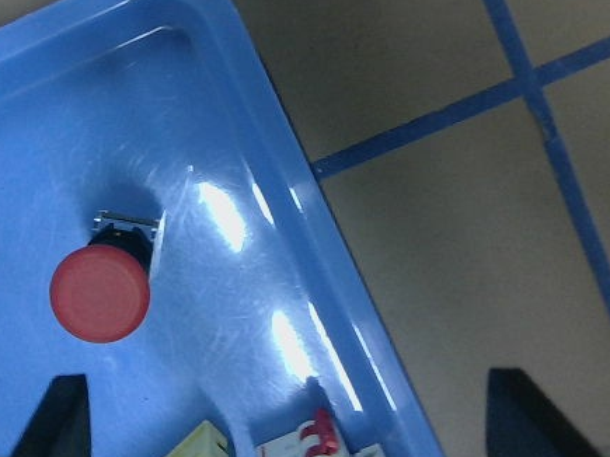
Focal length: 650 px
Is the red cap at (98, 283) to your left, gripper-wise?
yes
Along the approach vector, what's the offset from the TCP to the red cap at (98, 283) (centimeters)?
about 7.5 centimeters
